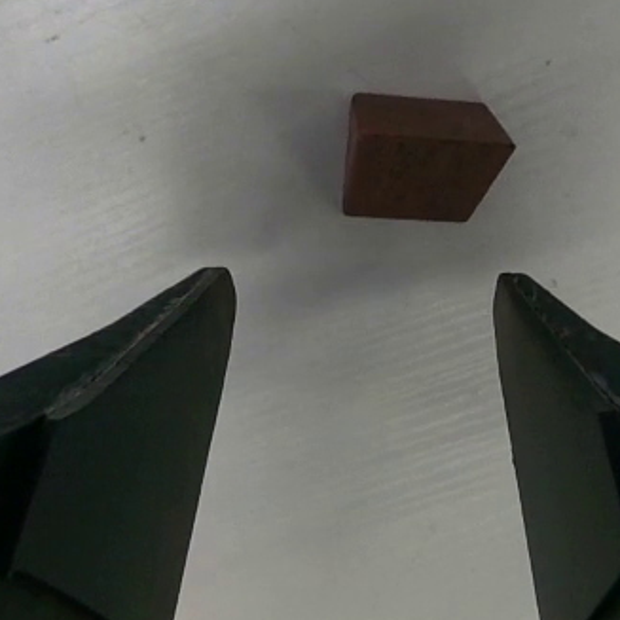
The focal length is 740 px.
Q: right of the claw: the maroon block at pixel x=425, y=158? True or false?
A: true
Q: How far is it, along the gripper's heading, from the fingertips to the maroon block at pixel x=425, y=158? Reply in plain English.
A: The approach depth from the fingertips to the maroon block at pixel x=425, y=158 is about 1.6cm.
